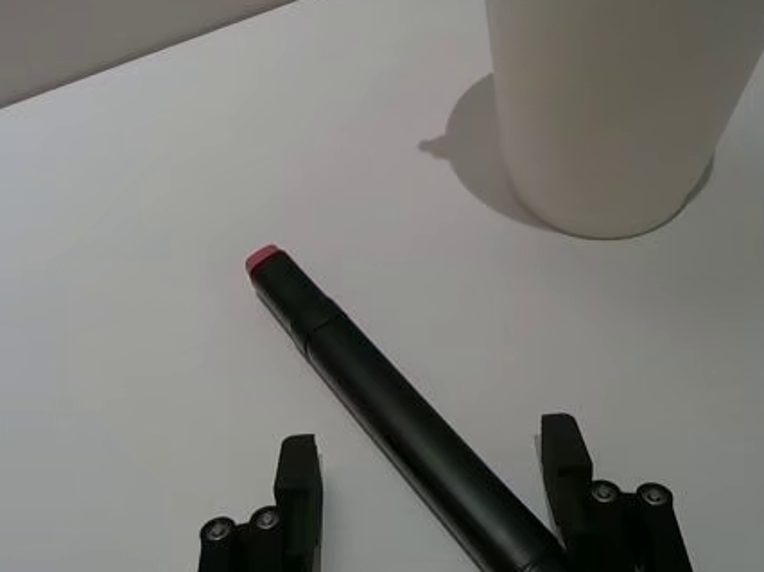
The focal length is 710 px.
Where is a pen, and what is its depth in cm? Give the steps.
Location: (513, 547)
Opposite edges: (388, 457), (436, 414)
Size in the image = sqrt((436 - 388)^2 + (457 - 414)^2) = 64 px
Real size ≈ 1.5 cm
Distance = focal length * real size / size in the image = 710 * 1.5 / 64 = 16.6 cm
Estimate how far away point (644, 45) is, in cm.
16.4
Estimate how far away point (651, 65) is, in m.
0.169
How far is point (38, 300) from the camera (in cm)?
22.4
